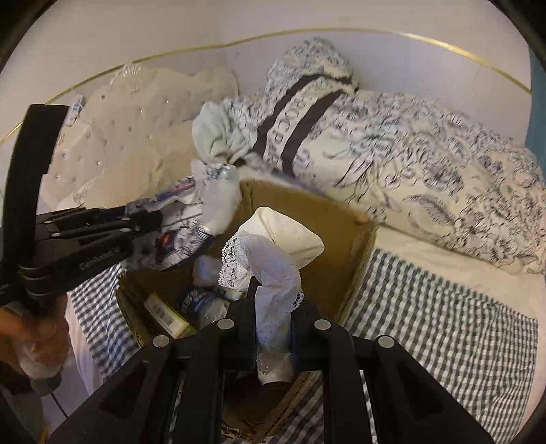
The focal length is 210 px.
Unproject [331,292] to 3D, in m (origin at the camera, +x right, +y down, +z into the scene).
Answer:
(0.099, 0.106, 0.333)

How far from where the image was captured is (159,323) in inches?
8.03

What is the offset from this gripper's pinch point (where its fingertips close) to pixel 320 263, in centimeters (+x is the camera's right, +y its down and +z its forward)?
(8.3, 2.3, 23.0)

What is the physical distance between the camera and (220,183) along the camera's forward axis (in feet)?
0.541

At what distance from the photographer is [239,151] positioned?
2.122 ft

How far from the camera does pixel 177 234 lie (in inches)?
6.32

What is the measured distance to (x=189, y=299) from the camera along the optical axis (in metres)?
0.276

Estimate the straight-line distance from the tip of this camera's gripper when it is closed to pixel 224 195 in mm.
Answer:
81

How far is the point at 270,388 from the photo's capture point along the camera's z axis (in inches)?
8.77

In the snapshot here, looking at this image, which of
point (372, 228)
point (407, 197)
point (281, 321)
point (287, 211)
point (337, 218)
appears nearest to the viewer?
point (281, 321)

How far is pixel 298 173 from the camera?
0.493 m

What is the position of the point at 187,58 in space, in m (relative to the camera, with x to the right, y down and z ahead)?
(-0.612, -1.232, 1.053)

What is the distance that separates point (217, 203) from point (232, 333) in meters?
0.104

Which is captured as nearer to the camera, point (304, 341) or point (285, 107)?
point (304, 341)

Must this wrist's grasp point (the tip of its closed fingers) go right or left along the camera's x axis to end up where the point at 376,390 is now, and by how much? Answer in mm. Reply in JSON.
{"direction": "right", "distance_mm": 35}

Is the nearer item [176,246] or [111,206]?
[176,246]

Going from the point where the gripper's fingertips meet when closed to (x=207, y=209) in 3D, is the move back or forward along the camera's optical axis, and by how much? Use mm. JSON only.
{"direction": "forward", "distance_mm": 25}

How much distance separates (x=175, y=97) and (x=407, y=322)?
1.553 meters

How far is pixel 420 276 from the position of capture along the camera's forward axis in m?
0.332

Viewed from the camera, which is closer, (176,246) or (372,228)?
(176,246)

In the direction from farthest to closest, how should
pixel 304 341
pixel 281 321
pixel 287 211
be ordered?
pixel 287 211, pixel 281 321, pixel 304 341

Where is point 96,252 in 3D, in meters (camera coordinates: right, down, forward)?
(-0.099, 0.013, 0.088)

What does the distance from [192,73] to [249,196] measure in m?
1.435

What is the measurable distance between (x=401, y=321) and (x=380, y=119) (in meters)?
0.450

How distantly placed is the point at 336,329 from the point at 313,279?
28.8cm

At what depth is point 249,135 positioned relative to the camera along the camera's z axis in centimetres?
54.3

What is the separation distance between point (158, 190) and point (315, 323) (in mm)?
589
